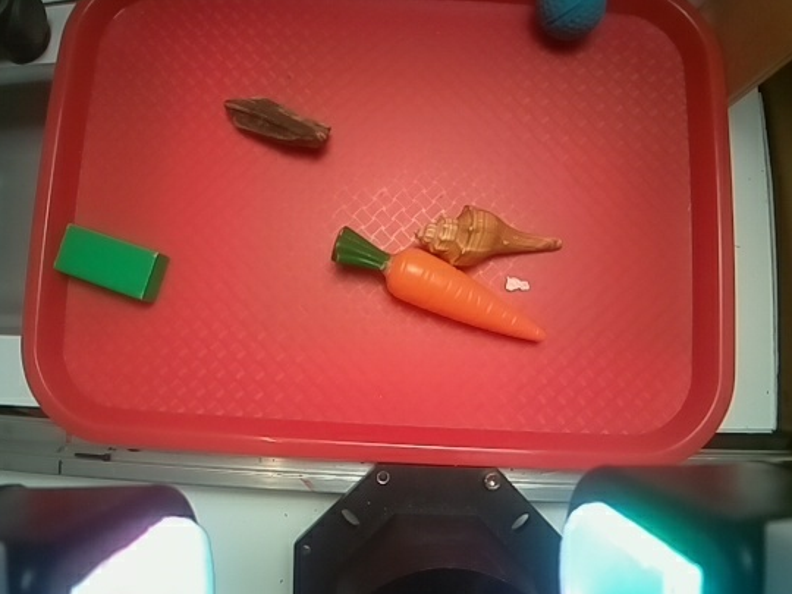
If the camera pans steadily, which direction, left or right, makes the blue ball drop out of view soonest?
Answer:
left
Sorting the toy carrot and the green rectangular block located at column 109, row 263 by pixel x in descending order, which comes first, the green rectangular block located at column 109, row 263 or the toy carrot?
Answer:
the toy carrot
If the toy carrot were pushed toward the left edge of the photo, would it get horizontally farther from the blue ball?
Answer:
yes
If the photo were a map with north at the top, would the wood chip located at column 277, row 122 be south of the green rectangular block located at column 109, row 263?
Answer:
no
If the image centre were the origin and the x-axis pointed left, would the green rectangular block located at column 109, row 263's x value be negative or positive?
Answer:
positive
